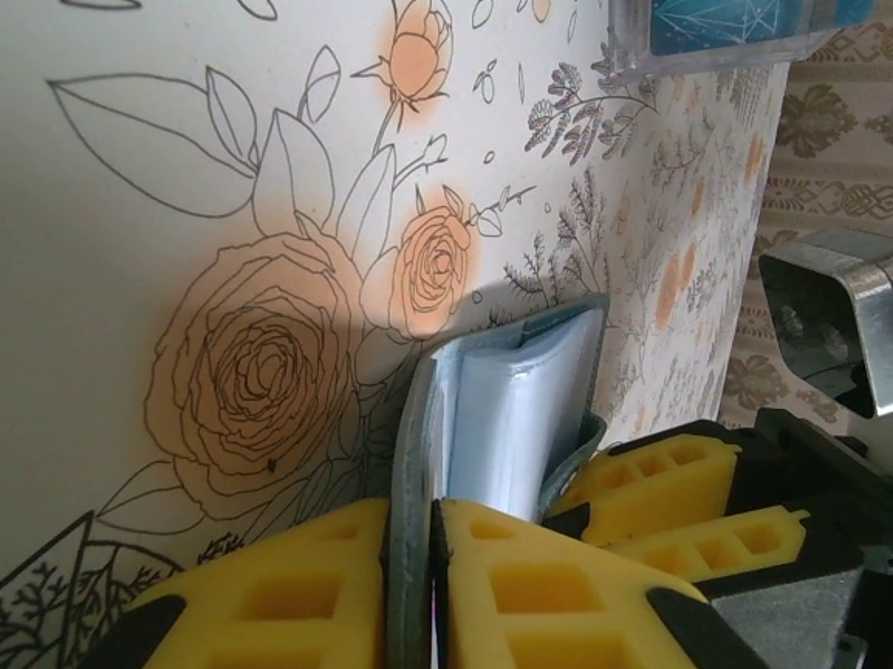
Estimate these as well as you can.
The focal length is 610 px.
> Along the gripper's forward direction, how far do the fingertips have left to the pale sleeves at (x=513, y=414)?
approx. 4.1 centimeters
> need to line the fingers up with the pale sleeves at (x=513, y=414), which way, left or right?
right
